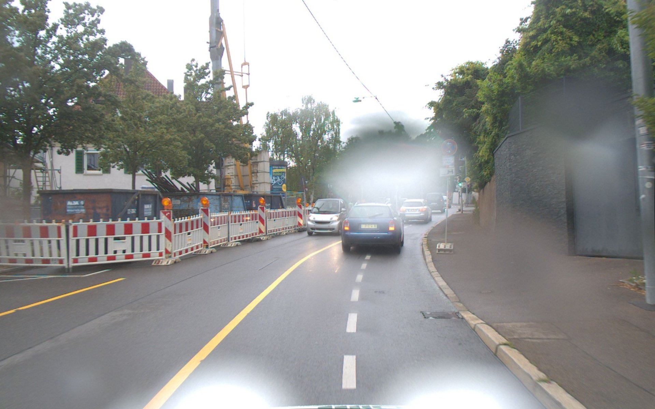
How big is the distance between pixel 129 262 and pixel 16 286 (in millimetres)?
2886

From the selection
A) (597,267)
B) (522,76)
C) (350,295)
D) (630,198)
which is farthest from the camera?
(522,76)

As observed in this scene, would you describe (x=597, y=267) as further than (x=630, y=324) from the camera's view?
Yes

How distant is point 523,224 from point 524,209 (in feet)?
1.25

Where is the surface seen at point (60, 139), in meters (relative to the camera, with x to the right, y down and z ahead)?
(-7.90, -1.71, 15.96)

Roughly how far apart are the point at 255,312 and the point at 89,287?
3967 millimetres

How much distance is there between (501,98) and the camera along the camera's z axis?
17568 millimetres

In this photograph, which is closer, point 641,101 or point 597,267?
point 641,101

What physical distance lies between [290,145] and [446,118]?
1383 inches

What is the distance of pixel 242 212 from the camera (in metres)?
21.6

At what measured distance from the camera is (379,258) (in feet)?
47.3

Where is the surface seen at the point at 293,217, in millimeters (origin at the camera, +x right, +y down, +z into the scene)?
(-1882, 770, 26597)

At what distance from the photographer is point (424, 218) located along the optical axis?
34072mm

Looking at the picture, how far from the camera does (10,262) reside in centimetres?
1213

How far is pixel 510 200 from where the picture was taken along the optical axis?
1572 centimetres

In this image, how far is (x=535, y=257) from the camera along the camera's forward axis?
40.9 ft

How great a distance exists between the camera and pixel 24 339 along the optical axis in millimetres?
6171

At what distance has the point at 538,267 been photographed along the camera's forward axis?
10845mm

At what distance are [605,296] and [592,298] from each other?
20cm

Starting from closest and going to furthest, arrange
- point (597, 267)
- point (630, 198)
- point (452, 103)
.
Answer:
point (597, 267) → point (630, 198) → point (452, 103)

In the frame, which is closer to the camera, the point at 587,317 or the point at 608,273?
the point at 587,317

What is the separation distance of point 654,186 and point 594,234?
581 cm

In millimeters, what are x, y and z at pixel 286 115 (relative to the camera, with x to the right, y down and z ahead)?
(-4823, -8544, 57700)
